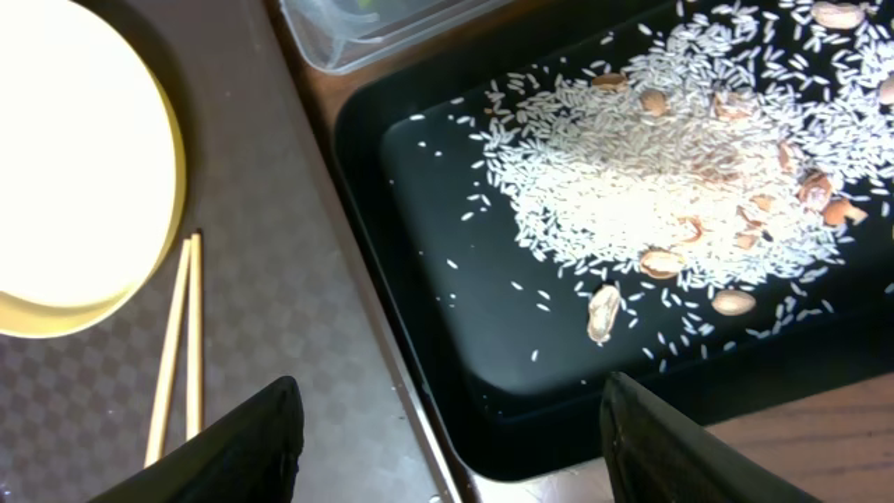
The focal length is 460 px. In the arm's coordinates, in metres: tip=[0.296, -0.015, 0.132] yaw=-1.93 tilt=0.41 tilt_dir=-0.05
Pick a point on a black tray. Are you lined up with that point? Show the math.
Black tray: at (517, 404)
Going straight down, the gripper lands at: (479, 306)
Offset right in the picture ~ 0.020 m
Offset up in the picture ~ -0.051 m
Picture right, in the arm's axes = (cos(yaw), sin(yaw)) = (cos(-1.93), sin(-1.93)) = (-0.352, -0.936)
Picture up, in the arm's axes = (-sin(yaw), cos(yaw)) = (0.936, -0.352)
Move = offset right * picture right + offset up * picture up = 0.020 * (-0.352, -0.936) + (-0.051) * (0.936, -0.352) = (-0.055, -0.001) m
New position = tip + move = (0.296, -0.015) + (-0.055, -0.001) = (0.241, -0.016) m
Distance to move = sqrt((-0.055)**2 + (-0.001)**2) = 0.055 m
Lined up (within 0.02 m)? 0.055 >= 0.02, so no
